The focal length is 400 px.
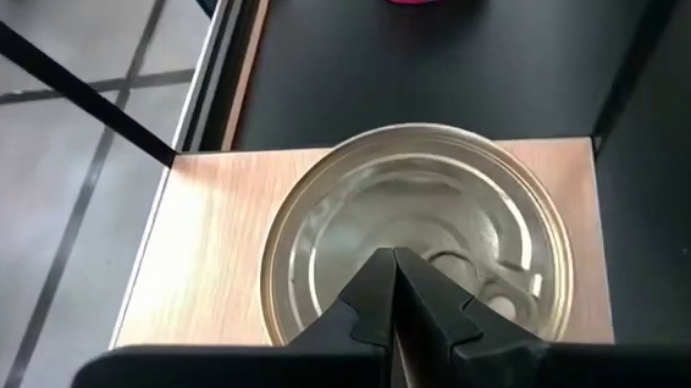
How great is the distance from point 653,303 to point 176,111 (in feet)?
5.38

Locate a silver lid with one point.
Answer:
(419, 208)

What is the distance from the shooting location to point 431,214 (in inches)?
4.53

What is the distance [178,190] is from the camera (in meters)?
0.20

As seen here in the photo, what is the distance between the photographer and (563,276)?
9.9 centimetres

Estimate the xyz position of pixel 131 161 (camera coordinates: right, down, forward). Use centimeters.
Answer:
(-81.3, -12.3, 152.8)

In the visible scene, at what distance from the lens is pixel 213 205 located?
0.19 metres

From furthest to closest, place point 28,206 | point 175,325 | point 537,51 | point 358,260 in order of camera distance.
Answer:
point 28,206, point 537,51, point 175,325, point 358,260

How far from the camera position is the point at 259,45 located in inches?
11.70

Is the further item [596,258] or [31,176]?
[31,176]

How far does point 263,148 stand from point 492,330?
0.21m

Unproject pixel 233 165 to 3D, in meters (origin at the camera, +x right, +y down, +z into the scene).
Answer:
(-0.054, -0.014, 0.193)

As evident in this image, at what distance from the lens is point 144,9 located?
192.0cm

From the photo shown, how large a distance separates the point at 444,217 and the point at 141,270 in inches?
5.70

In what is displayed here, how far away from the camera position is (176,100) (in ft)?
5.18

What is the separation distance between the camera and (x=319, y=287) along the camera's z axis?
0.11 m

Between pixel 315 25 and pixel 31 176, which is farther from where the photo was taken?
pixel 31 176

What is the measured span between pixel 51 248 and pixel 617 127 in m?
1.79
